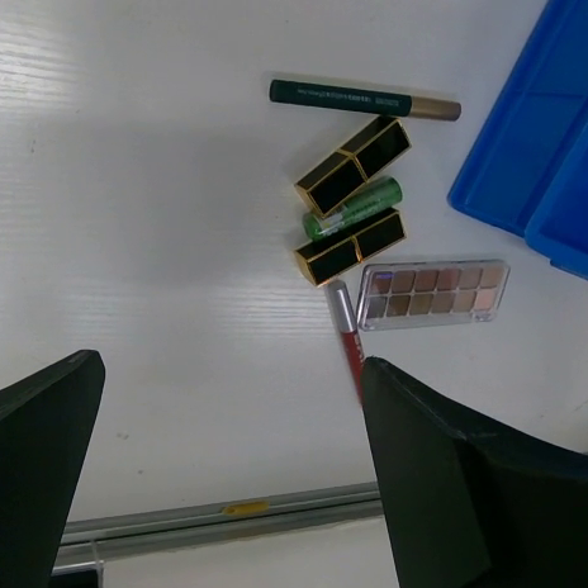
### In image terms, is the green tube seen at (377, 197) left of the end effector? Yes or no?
No.

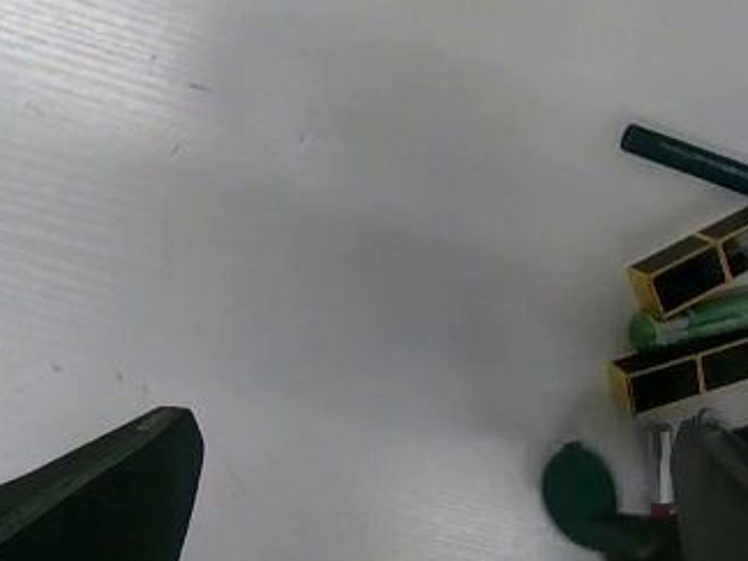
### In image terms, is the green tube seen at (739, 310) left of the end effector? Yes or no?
No.

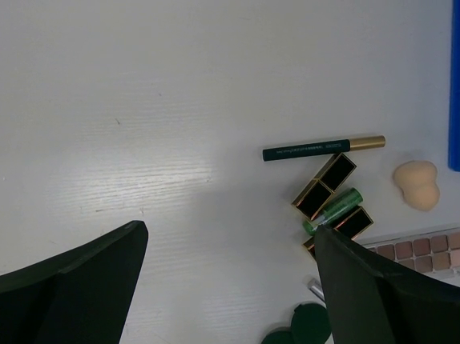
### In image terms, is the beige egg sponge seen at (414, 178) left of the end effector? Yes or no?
No.

